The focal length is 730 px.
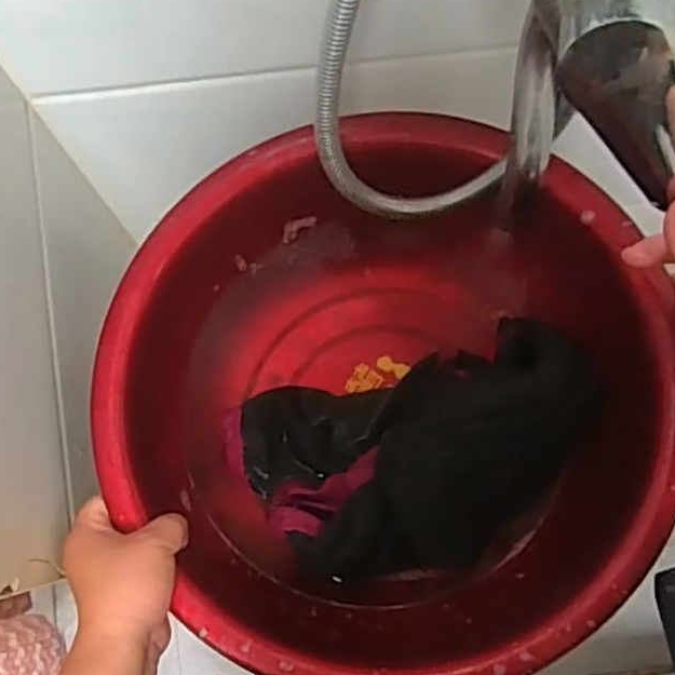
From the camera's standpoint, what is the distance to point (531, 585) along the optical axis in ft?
1.595

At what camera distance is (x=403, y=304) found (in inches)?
22.93

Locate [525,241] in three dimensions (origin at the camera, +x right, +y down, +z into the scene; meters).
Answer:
(0.134, -0.061, 0.556)

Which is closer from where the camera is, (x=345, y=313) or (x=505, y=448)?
(x=505, y=448)

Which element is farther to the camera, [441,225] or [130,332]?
[441,225]

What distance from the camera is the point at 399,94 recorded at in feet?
1.929

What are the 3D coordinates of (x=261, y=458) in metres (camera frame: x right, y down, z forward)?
(-0.056, 0.092, 0.522)

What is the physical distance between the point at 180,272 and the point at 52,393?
0.118 metres

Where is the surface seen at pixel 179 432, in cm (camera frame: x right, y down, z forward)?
(-11.6, 7.4, 52.4)

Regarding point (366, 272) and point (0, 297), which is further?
point (366, 272)

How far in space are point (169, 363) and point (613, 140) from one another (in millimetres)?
305

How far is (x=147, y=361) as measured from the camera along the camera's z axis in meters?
0.487

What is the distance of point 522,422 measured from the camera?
18.26 inches

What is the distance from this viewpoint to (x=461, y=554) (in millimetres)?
477

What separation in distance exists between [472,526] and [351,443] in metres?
0.107

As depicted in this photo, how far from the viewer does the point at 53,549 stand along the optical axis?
0.428 m

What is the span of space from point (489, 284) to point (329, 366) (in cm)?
13.5

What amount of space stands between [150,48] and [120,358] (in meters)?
0.197

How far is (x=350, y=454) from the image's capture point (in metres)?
0.522

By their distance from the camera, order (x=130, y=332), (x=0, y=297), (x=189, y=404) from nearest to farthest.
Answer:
(x=0, y=297) → (x=130, y=332) → (x=189, y=404)

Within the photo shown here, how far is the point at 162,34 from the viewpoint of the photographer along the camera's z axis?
1.631ft

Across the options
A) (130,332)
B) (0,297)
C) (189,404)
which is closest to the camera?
(0,297)

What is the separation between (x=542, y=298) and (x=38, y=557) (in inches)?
15.28
